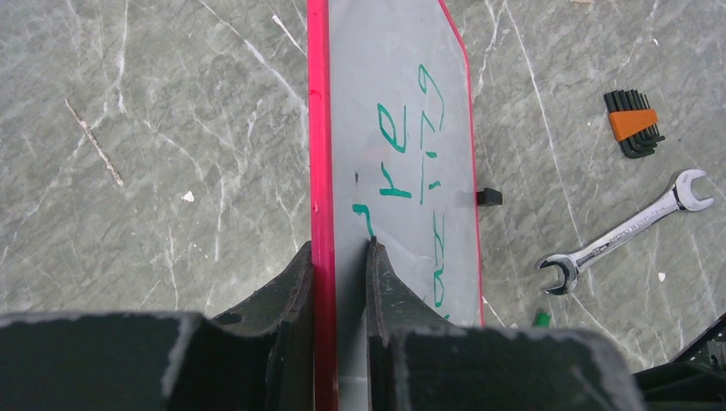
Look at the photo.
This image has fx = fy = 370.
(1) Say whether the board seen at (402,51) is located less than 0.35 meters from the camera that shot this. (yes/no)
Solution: yes
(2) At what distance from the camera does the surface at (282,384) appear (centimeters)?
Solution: 6.3 centimeters, roughly.
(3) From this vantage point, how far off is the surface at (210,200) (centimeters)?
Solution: About 36.7 centimeters.
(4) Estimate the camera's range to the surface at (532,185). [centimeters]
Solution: Close to 39.2 centimeters.
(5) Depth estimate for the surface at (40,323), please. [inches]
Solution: Looks like 1.4 inches.
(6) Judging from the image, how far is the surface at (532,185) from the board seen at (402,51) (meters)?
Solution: I'd say 0.258 meters.
